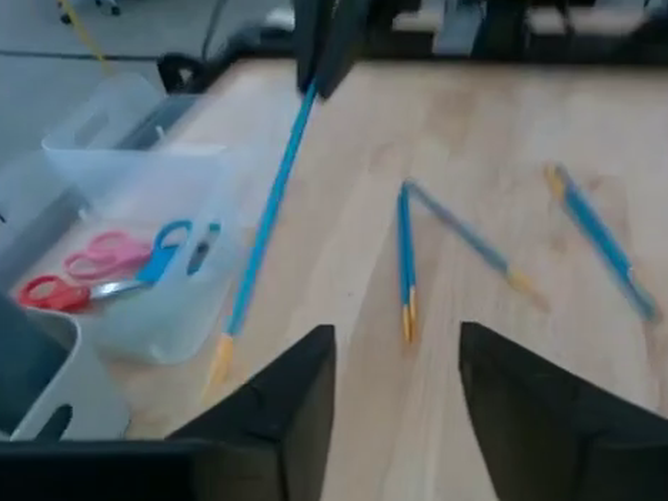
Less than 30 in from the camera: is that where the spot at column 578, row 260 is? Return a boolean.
True
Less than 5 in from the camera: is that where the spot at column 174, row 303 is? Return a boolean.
False
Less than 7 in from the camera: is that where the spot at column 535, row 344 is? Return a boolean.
False
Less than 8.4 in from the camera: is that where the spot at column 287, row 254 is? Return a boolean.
False
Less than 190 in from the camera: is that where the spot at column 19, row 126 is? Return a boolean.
True
